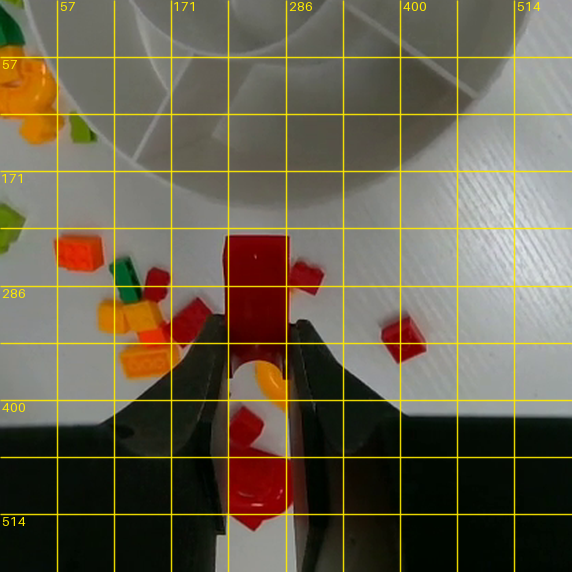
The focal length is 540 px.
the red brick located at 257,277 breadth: 1.6 centimeters
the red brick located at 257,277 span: 3.2 centimeters
